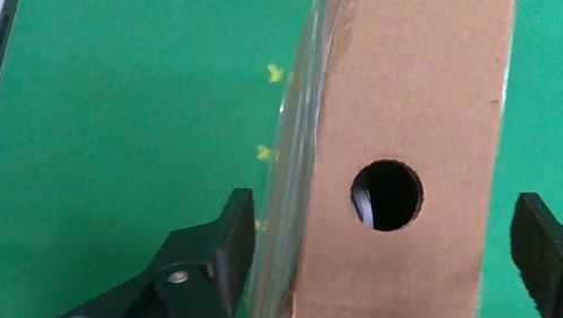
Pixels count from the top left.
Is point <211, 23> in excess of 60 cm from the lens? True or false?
False.
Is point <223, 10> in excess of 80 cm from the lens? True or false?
False.
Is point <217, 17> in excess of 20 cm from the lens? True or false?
True.
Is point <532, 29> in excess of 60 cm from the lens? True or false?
False.
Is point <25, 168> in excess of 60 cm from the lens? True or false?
False.
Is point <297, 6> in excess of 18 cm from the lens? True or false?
True.
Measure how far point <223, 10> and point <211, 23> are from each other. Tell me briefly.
roughly 1.3 cm
